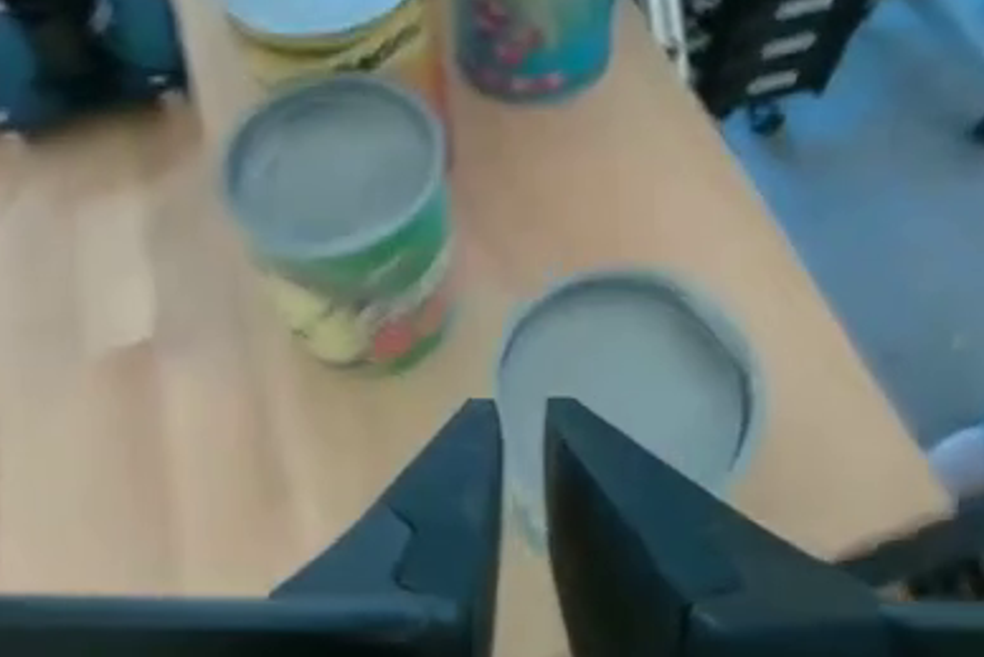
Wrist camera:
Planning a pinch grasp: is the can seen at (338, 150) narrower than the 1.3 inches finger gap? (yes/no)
No
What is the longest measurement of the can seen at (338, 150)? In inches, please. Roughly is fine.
4 inches
